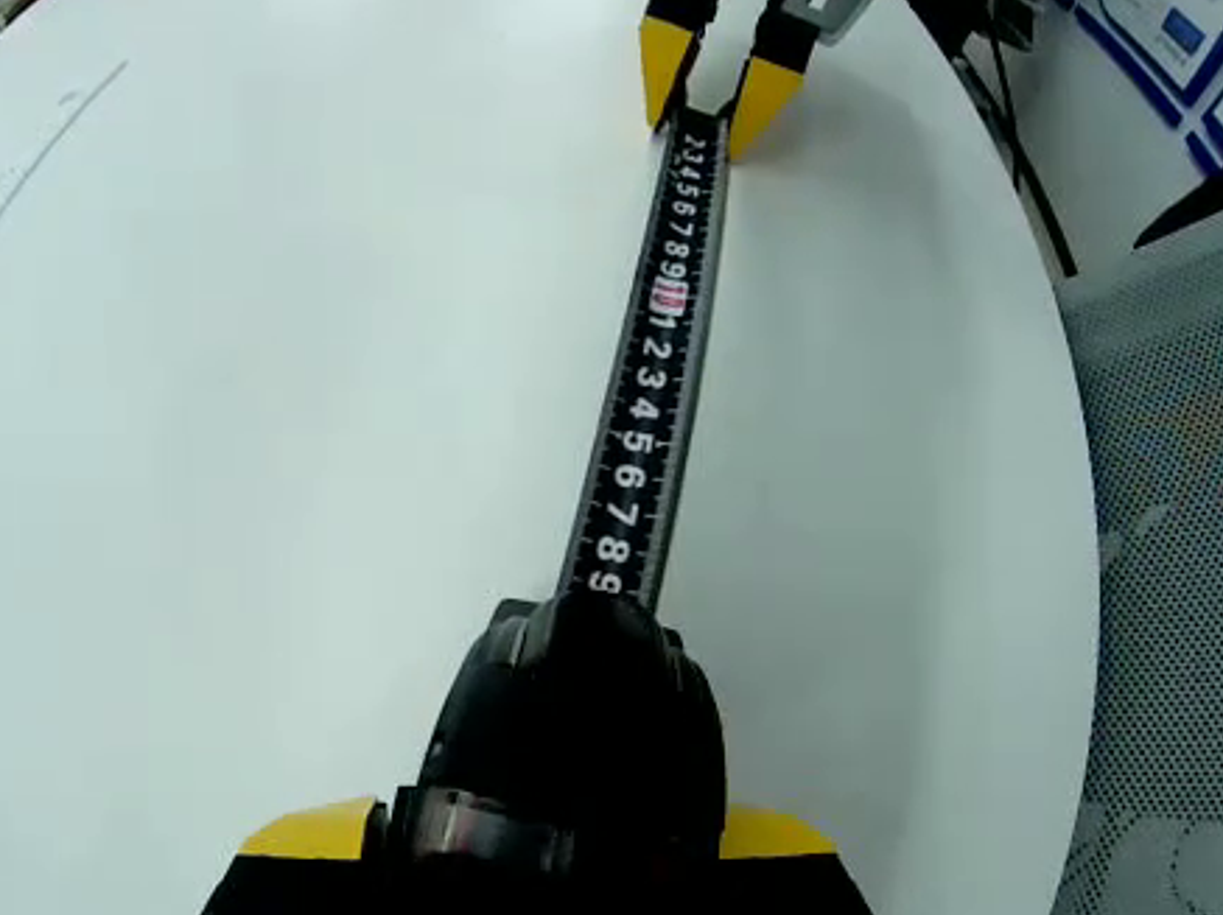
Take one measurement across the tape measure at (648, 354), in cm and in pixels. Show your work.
Real span: about 2.4 cm
Edge pixels: (618, 347), (697, 366)
Span in pixels = sqrt((697 - 618)^2 + (366 - 347)^2) = 81 px
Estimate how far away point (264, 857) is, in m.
0.077
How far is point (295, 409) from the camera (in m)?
0.167
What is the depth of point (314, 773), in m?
0.140
